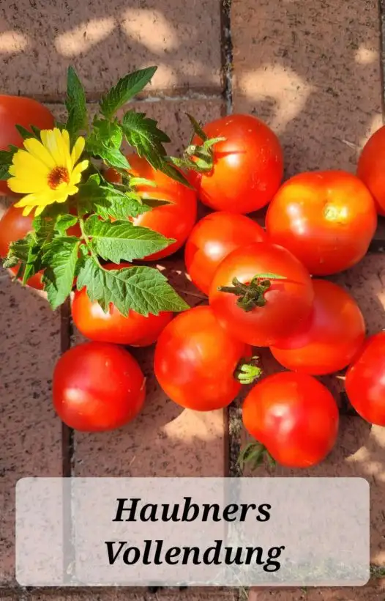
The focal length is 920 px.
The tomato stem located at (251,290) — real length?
~3.7 cm.
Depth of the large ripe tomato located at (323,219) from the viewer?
~56.6 cm.
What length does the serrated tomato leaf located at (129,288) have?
~6.8 cm.
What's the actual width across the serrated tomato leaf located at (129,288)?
~2.9 cm.
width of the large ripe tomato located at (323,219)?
~6.7 cm.
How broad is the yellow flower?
~5.5 cm.
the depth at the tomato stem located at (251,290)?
~51.8 cm.
